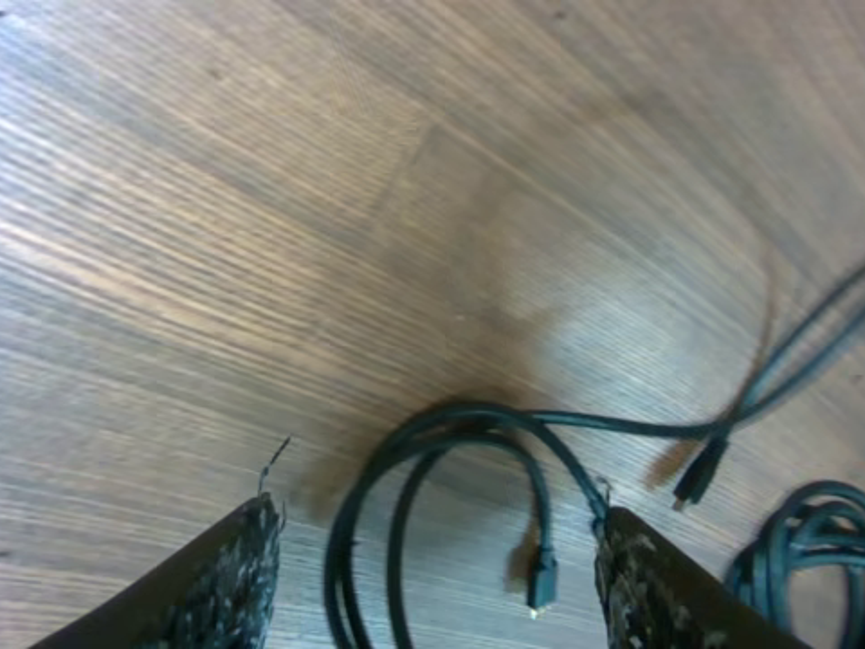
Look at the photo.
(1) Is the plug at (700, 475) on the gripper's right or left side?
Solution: Right
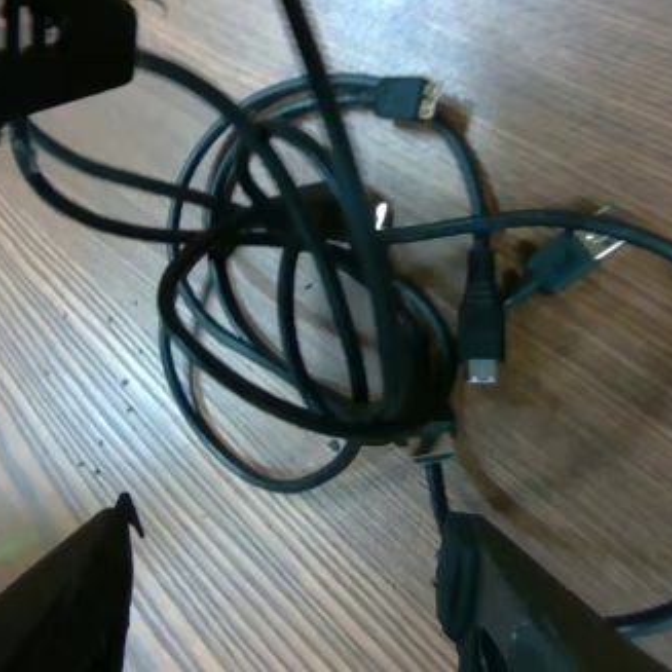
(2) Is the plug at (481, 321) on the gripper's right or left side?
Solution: Right
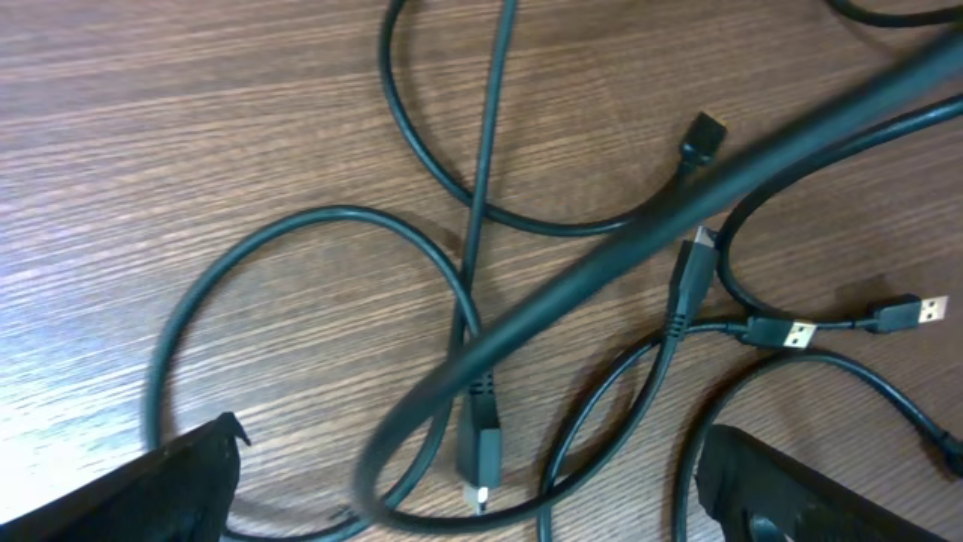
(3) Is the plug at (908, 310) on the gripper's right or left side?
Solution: Right
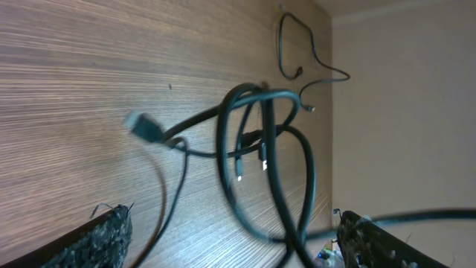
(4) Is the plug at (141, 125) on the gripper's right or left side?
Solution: Left
